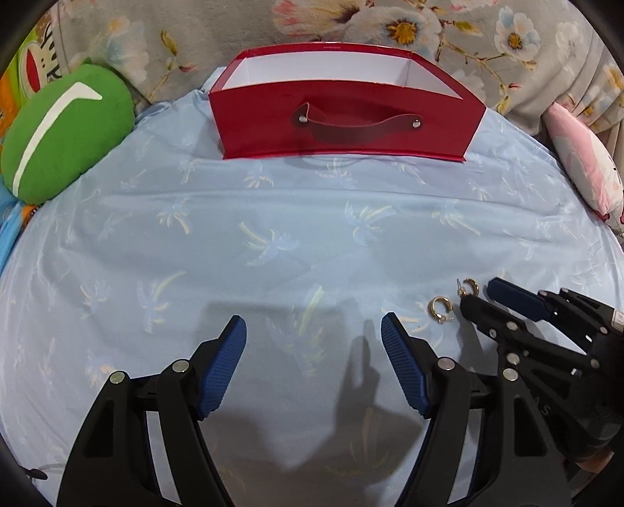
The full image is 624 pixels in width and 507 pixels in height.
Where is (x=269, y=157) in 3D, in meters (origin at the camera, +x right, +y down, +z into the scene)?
(-0.048, -0.108, 0.255)

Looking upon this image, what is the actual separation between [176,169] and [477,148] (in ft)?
1.531

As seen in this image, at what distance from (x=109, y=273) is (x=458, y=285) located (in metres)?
0.292

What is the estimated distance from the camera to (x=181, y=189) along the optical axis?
22.7 cm

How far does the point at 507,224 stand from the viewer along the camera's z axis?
20.2 cm

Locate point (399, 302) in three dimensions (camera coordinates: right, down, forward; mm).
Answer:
(58, 33, 150)

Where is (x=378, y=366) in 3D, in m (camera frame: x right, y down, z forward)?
(0.039, 0.066, 0.125)

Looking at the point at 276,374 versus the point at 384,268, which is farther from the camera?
the point at 384,268

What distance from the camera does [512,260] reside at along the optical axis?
6.78 inches

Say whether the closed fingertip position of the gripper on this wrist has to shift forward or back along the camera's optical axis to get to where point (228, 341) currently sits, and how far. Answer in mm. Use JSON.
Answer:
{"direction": "back", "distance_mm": 38}

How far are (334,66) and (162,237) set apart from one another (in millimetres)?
418

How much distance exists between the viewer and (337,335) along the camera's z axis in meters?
0.137

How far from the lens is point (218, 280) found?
15.9 cm

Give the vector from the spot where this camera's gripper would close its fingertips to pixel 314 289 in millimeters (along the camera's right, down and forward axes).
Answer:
(2, -11, 26)

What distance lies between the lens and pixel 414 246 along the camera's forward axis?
181mm

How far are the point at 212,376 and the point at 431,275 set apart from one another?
6.17 inches

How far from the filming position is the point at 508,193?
24.6cm

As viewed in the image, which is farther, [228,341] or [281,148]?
[281,148]

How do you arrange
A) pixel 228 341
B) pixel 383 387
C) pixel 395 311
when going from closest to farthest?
1. pixel 228 341
2. pixel 383 387
3. pixel 395 311

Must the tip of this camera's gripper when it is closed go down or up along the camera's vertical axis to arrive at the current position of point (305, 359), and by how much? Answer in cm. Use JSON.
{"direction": "down", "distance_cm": 2.6}

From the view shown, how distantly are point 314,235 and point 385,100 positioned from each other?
16.6cm

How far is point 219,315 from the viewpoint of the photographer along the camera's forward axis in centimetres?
14.3

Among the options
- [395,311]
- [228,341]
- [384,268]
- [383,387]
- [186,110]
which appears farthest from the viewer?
[186,110]

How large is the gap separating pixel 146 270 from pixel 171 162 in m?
0.176

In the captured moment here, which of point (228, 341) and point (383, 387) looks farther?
point (383, 387)

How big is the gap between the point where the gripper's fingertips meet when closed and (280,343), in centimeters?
2.6

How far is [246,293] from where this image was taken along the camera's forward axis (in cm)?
15.3
